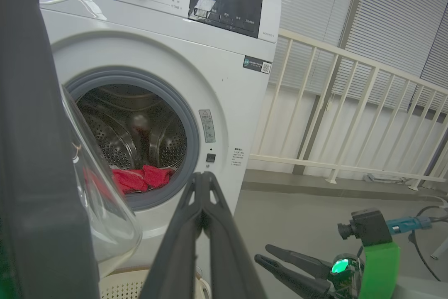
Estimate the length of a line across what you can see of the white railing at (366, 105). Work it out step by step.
True size ≈ 78.2 cm
Opposite edges: (347, 170), (379, 62)
Size in pixels = √((379 - 347)² + (170 - 62)²) = 113 px
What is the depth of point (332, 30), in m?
1.310
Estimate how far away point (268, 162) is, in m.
1.703
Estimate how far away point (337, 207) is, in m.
1.419
